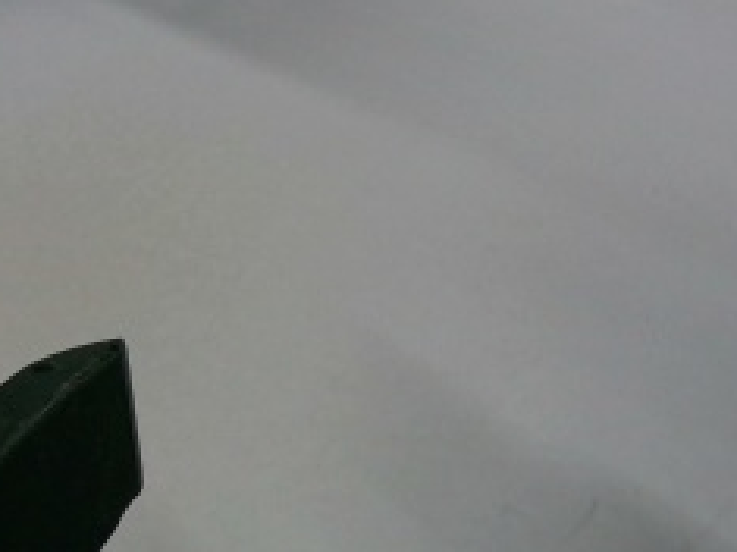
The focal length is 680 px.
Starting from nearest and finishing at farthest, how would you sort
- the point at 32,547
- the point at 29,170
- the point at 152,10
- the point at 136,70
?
the point at 32,547 → the point at 29,170 → the point at 136,70 → the point at 152,10

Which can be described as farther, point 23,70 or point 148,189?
point 23,70

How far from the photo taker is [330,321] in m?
0.181

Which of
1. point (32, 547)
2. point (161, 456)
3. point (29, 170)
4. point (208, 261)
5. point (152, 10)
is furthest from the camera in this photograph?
point (152, 10)

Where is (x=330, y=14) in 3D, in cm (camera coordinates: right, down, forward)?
(-1.5, -10.6, 28.3)

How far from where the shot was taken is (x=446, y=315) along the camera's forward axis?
0.567ft

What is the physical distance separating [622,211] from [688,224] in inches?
0.67

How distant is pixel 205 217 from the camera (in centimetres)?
21.9

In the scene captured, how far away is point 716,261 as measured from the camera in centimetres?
16.4

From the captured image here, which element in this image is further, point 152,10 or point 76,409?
point 152,10

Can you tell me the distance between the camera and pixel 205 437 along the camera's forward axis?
166mm

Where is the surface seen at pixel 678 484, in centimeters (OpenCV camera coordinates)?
(6.3, 4.2, 13.2)

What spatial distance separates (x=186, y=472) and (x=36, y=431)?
9.5cm

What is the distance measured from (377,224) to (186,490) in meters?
0.089

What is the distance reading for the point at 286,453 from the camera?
158 millimetres

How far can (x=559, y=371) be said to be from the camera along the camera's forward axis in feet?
0.508

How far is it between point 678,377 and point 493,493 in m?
0.049

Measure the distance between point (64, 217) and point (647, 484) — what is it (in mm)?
200

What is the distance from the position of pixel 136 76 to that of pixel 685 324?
23.3 cm

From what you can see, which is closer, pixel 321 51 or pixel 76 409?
pixel 76 409

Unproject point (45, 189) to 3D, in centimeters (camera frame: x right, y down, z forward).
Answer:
(-11.5, -3.0, 25.1)

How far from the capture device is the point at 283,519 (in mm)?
148

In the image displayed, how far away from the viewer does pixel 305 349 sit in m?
0.176
